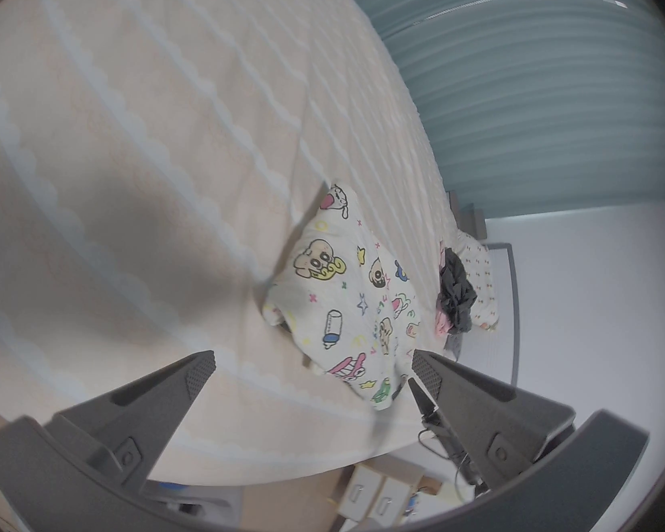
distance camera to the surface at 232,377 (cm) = 15.1
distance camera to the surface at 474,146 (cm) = 118.6
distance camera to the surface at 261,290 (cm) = 17.8
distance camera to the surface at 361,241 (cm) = 23.2
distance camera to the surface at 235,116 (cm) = 15.6
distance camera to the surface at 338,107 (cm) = 30.0
